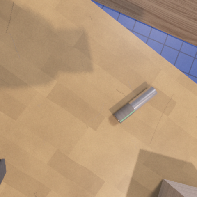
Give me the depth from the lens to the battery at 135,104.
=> approximately 22.7 centimetres
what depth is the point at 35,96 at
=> approximately 22.1 centimetres
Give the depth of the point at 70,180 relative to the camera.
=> approximately 23.1 centimetres
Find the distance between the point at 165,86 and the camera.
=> approximately 24.2 centimetres
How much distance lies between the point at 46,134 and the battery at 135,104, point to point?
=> approximately 8.4 centimetres
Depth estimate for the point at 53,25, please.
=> approximately 22.1 centimetres
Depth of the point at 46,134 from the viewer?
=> approximately 22.4 centimetres
